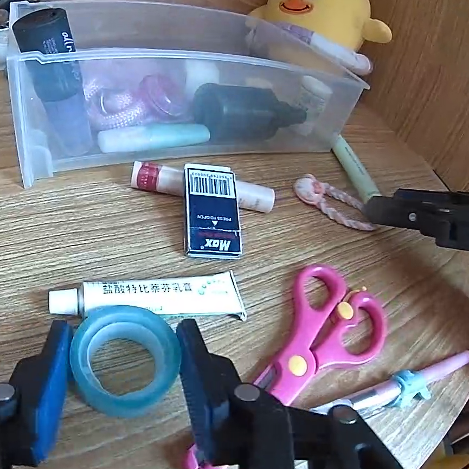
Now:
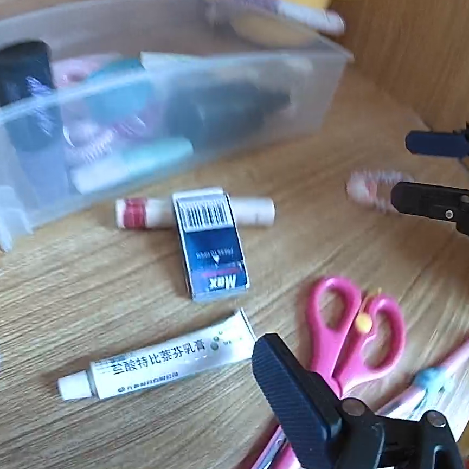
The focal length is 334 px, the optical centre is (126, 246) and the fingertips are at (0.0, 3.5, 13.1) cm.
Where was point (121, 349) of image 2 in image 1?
[114, 279]
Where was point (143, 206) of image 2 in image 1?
[157, 170]
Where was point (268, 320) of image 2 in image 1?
[254, 289]
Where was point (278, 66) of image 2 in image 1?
[300, 83]
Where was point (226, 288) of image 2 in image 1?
[220, 250]
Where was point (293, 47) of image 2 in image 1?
[316, 69]
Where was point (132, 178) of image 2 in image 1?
[152, 148]
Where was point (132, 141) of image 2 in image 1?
[158, 118]
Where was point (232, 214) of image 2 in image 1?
[235, 190]
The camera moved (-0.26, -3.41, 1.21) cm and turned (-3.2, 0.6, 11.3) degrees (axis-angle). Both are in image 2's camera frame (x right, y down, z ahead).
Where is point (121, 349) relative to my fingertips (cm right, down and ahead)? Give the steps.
Same point in image 1: (114, 279)
Lens distortion: small
Corrected for the turn = (114, 279) rotated by (3.2, -0.6, -11.3) degrees = (115, 262)
Disparity in y = 262 - 349 = -87 px
Pixels from centre = 262 - 246 = 16 px
Depth = (focal length × move down - pixels from centre × move ahead) / disparity = (334 × (-3.41) - 16 × 1.21) / (-87) = (-1138.94 - 19.36) / (-87) = -1158.3 / (-87) = 13.3 cm
Right of the camera = (x - centre x) × depth / focal length = (121 - 126) × 13.3 / 334 = -0.2 cm
Down from the camera = (y - centre y) × depth / focal length = (349 - 246) × 13.3 / 334 = 4.1 cm
From the fingertips = (right, down, depth) - fingertips = (-0.2, 4.1, 13.3) - (0.0, 3.5, 13.1) = (-0.2, 0.6, 0.2) cm
Between the fingers? yes
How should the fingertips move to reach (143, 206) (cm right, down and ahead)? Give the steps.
Same point in image 1: (157, 170)
Lens distortion: small
Corrected for the turn = (157, 170) rotated by (3.2, -0.6, -11.3) degrees = (136, 146)
Disparity in y = 146 - 206 = -60 px
Pixels from centre = 146 - 246 = -100 px
Depth = (focal length × move down - pixels from centre × move ahead) / disparity = (334 × (-3.41) - (-100) × 1.21) / (-60) = (-1138.94 - (-121)) / (-60) = -1017.94 / (-60) = 17.0 cm
Right of the camera = (x - centre x) × depth / focal length = (143 - 126) × 17.0 / 334 = 0.9 cm
Down from the camera = (y - centre y) × depth / focal length = (206 - 246) × 17.0 / 334 = -2.0 cm
From the fingertips = (right, down, depth) - fingertips = (0.9, -2.0, 17.0) - (0.0, 3.5, 13.1) = (0.9, -5.5, 3.9) cm
Between the fingers? no
